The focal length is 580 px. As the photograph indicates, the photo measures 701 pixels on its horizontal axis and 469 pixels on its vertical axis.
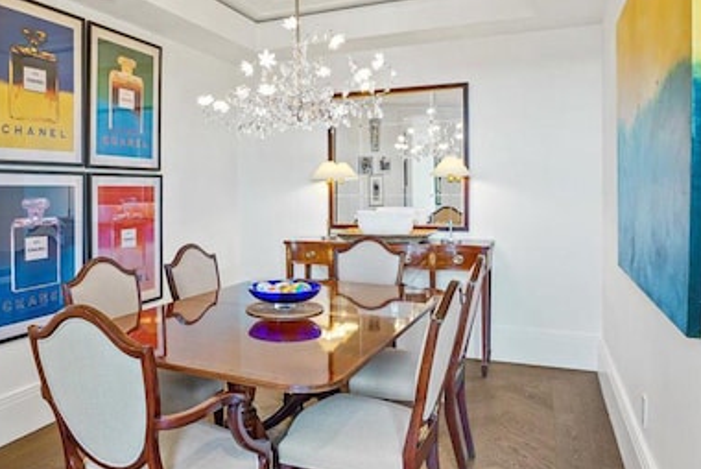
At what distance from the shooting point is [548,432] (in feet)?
10.8

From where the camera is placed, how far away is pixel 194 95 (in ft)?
14.7

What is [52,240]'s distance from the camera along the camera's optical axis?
3.14 metres

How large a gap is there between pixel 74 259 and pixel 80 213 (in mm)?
281

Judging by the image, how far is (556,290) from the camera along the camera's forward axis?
14.6ft

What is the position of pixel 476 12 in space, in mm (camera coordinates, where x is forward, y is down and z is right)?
(4033, -1551, 858)

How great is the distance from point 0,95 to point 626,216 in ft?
10.2

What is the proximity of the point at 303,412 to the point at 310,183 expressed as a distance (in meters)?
2.92

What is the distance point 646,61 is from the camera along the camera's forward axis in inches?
86.6

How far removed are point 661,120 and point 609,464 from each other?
174cm

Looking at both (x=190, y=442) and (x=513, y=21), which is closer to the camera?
(x=190, y=442)

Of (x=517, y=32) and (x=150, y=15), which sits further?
(x=517, y=32)

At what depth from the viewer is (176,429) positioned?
1.82 metres

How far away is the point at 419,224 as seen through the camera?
4675 millimetres

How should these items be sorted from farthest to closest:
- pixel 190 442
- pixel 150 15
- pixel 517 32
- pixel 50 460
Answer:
pixel 517 32 → pixel 150 15 → pixel 50 460 → pixel 190 442

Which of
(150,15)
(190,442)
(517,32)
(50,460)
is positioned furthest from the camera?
(517,32)

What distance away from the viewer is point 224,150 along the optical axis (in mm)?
4908

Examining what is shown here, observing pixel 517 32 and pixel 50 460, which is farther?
pixel 517 32

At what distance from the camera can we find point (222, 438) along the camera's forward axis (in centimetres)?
199

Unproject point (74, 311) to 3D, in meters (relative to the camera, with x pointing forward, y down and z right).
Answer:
(1.56, 0.22, -0.78)

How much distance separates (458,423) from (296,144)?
290cm

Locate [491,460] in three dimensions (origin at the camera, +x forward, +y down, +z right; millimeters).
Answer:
(2950, 1059, 645)

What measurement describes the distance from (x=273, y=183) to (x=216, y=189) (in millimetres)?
523
